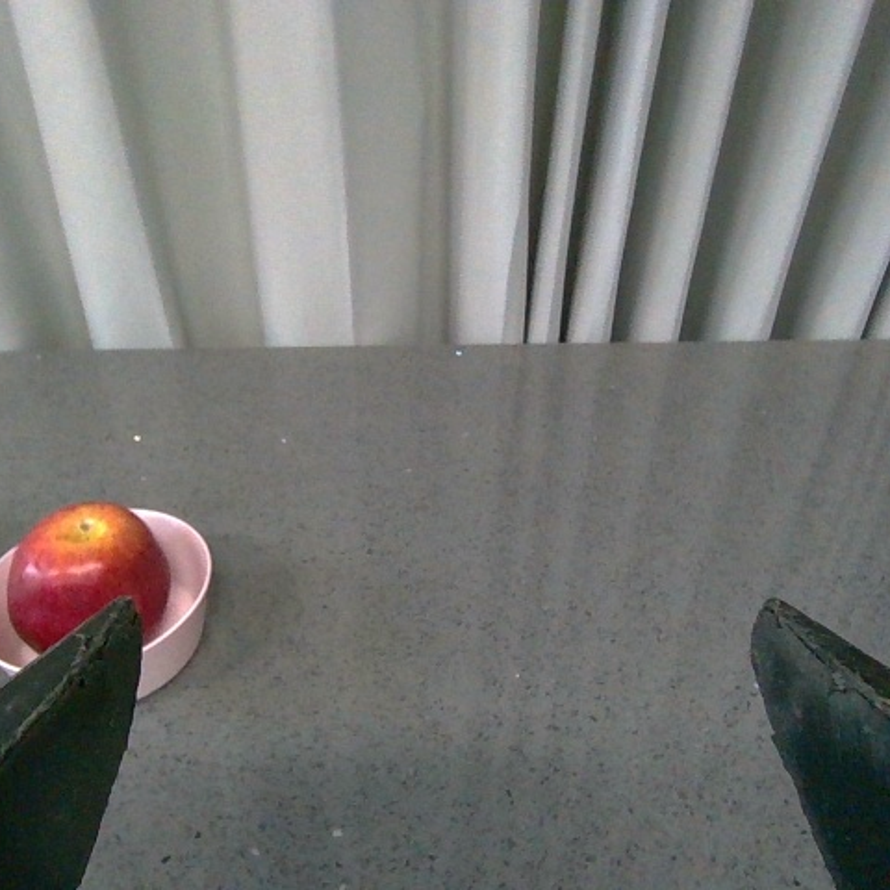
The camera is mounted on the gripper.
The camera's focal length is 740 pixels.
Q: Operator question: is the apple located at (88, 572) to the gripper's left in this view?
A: Yes
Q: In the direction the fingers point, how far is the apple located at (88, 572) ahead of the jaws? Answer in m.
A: Around 0.201 metres forward.
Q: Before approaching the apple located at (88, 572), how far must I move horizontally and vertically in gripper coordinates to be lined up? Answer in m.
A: The gripper should go 0.152 metres left and 0.157 metres down.
